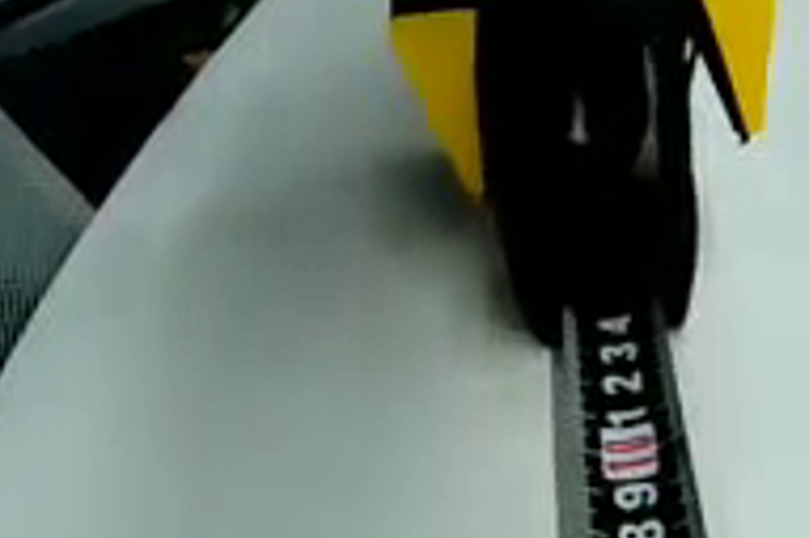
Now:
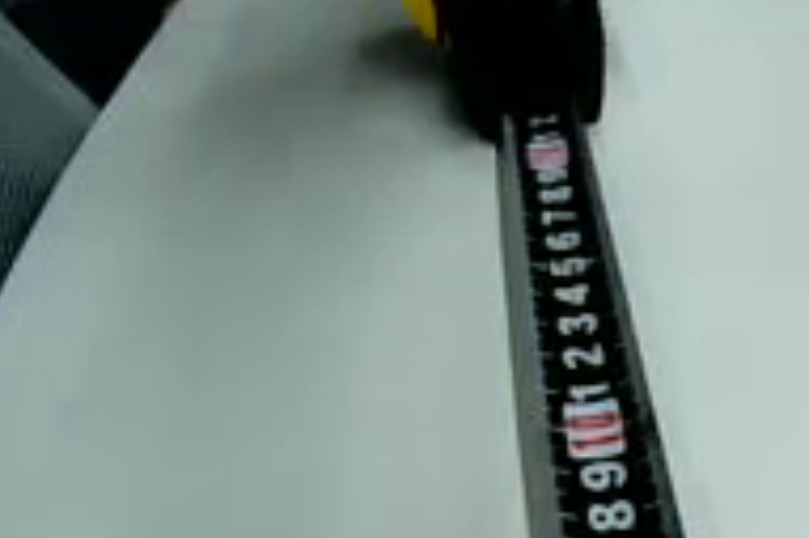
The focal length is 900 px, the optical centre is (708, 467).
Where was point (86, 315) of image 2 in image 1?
[56, 494]
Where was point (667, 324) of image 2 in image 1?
out of view
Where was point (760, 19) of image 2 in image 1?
out of view
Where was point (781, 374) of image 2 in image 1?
out of view
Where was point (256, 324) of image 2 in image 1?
out of view
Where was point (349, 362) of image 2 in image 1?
out of view
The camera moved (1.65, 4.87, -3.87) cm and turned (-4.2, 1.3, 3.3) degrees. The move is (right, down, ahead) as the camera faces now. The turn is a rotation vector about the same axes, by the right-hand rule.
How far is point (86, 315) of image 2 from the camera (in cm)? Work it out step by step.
In image 1: (56, 494)
Lens distortion: too large to triangulate
Depth by eye ≈ 22.1 cm
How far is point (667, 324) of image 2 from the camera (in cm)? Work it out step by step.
In image 1: out of view, so can't triangulate
Depth by eye ≈ 20.0 cm
